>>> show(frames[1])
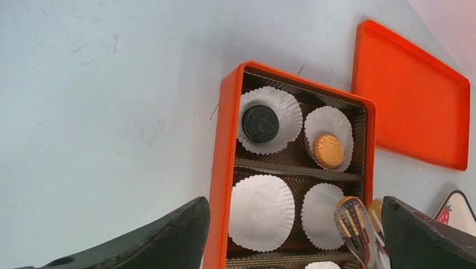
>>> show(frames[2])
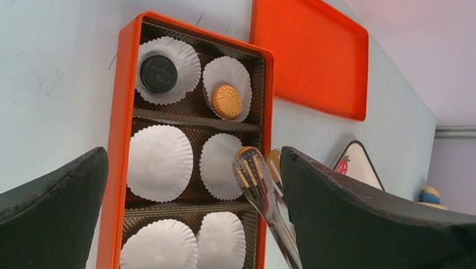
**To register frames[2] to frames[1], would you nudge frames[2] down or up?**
down

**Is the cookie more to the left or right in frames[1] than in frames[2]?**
right

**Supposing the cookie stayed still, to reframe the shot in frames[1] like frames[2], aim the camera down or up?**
down

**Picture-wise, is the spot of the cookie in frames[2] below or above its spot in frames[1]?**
above

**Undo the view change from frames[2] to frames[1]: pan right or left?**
right

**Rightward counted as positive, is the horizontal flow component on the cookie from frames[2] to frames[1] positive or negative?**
positive

